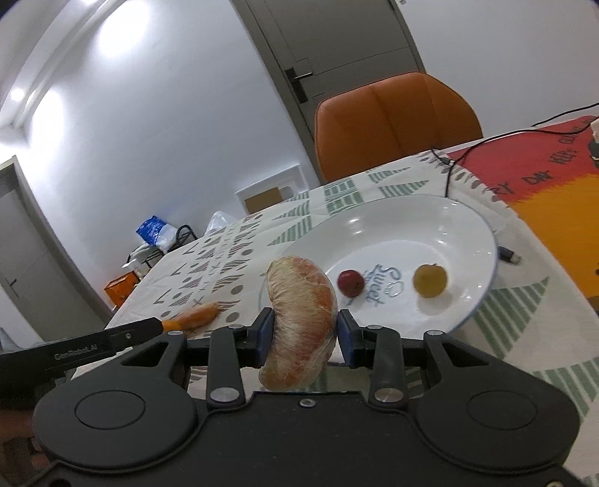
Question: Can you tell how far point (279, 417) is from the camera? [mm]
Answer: Approximately 50 millimeters.

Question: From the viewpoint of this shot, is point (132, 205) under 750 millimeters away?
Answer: no

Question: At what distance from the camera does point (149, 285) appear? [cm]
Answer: I'd say 51.2 centimeters.

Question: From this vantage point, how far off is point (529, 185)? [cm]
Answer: It's about 26.5 centimeters away.

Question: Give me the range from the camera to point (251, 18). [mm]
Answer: Approximately 1206 millimeters.

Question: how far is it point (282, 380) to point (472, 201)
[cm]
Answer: About 28.0 centimeters, straight-line.

